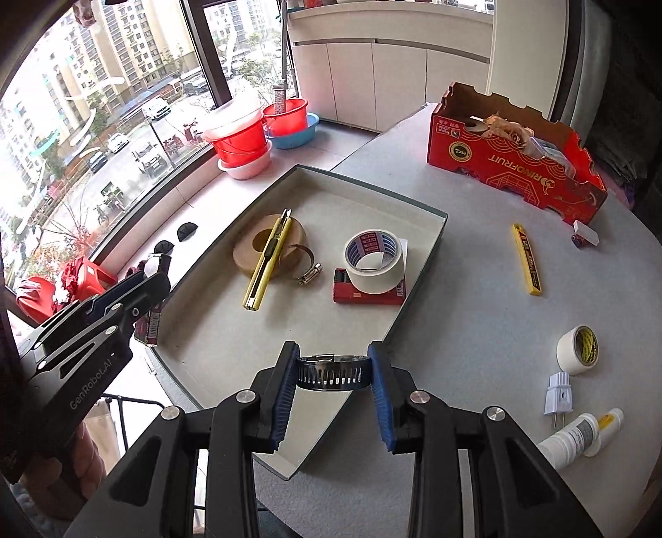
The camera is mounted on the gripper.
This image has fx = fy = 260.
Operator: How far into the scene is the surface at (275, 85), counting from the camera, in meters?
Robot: I'd say 1.121 meters.
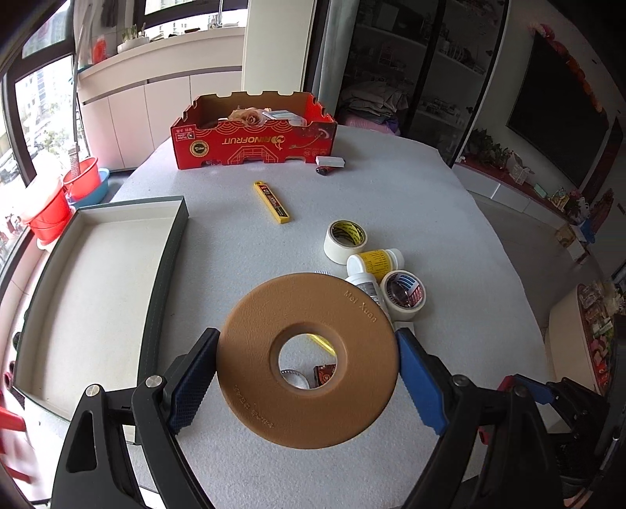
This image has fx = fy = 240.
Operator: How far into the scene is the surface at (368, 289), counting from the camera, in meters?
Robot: I'd say 0.223 meters.
